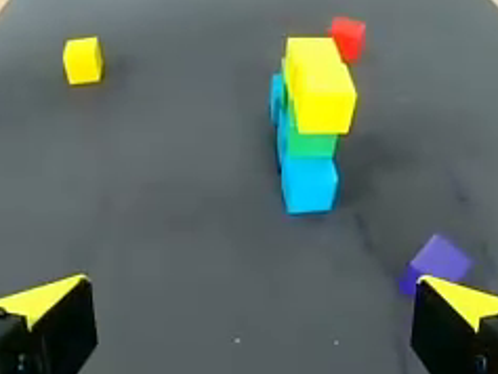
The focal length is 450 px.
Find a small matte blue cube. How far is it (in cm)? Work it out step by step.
Location: (309, 179)
Endpoints: (282, 185), (337, 185)
Apparent span = 337 - 282 = 55 px
Real span: about 3.5 cm
Depth = focal length * real span / apparent span = 450 * 3.5 / 55 = 28.6 cm
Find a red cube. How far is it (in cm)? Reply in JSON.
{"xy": [347, 32], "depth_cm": 41.3}
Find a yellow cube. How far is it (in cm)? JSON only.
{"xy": [320, 80], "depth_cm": 25.1}
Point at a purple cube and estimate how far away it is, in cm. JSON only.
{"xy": [440, 259], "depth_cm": 23.2}
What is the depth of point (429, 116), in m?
0.372
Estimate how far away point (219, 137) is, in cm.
34.1
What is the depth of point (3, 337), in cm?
6.1
